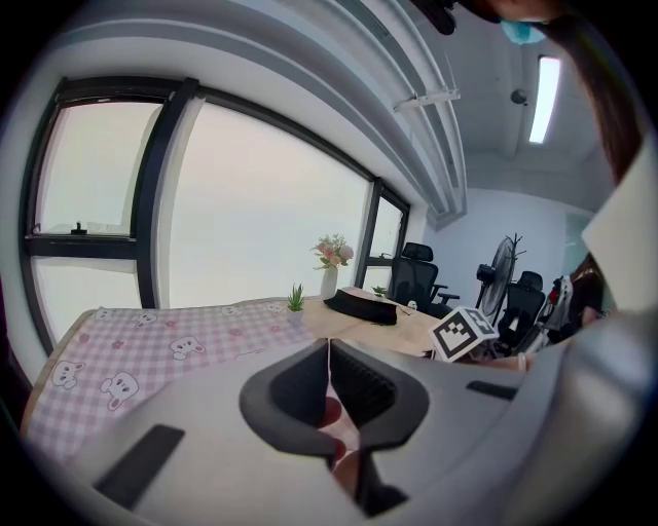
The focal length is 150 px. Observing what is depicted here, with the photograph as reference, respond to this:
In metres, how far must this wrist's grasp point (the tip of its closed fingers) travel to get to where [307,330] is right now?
0.427

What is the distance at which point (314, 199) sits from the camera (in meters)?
1.139

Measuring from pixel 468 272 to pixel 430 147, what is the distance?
7.621 ft

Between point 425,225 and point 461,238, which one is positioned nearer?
point 425,225

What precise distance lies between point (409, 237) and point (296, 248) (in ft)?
5.834

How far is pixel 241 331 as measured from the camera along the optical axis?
1.327 ft

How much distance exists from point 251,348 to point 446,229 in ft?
11.062

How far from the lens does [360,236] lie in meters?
1.608

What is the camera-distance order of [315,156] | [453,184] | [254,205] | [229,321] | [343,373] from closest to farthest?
1. [343,373]
2. [229,321]
3. [254,205]
4. [315,156]
5. [453,184]

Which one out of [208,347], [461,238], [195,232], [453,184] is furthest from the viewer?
[461,238]

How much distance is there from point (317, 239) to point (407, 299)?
1.125m

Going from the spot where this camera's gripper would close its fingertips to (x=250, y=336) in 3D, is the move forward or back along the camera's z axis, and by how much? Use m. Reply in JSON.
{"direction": "forward", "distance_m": 0.286}

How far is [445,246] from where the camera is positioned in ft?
8.242

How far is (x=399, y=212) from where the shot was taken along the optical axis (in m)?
2.075

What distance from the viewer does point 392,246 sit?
7.010 ft

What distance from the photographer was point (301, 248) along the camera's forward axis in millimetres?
1154

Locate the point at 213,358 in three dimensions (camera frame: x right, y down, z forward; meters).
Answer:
(-0.268, 0.223, 0.278)

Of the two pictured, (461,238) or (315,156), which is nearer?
(315,156)

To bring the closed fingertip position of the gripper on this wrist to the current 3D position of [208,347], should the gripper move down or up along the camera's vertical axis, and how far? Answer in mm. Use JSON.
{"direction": "down", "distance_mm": 160}

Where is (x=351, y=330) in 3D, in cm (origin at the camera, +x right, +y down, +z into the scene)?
(8.2, 24.8, 53.6)

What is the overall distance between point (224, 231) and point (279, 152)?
2.023ft

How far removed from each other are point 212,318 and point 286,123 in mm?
1147

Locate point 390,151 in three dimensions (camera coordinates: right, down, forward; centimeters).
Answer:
(52.2, -94.4, 109.8)

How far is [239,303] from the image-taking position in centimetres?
56.5

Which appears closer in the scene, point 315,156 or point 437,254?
point 315,156

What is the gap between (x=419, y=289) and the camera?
4.961ft

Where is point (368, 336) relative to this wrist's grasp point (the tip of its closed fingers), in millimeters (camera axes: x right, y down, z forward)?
(134, 209, 401)
